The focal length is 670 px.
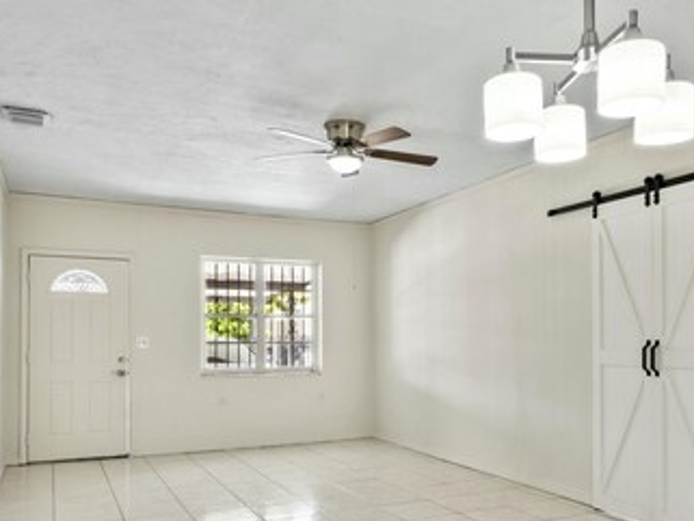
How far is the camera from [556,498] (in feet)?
17.1

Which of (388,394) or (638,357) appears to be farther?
(388,394)

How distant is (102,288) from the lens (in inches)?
290

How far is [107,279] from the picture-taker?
7395mm

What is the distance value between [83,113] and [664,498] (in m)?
4.66

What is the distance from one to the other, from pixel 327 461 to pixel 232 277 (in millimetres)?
2552

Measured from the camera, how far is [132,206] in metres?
7.57

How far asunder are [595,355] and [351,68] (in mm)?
2802

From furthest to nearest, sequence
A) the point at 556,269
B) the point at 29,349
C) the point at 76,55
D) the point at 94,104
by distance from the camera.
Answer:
the point at 29,349 → the point at 556,269 → the point at 94,104 → the point at 76,55

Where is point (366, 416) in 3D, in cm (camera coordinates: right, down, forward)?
(26, 201, 847)

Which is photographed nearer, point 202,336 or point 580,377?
point 580,377

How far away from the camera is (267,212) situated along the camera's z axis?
7995 mm

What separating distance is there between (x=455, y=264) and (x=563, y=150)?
14.9 feet

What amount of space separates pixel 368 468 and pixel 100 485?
2.48 meters

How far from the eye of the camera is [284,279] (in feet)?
27.6

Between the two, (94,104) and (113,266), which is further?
(113,266)

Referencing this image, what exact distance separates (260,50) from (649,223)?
2825 mm

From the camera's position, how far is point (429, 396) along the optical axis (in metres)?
7.30

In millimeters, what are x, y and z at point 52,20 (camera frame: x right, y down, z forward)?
(-1390, -1124, 3385)

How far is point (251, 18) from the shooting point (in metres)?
3.32

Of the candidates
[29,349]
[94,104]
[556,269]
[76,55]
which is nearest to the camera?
[76,55]

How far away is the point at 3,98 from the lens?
4421mm

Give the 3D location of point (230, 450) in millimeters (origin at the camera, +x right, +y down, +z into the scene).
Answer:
(-1336, 2201, 7622)
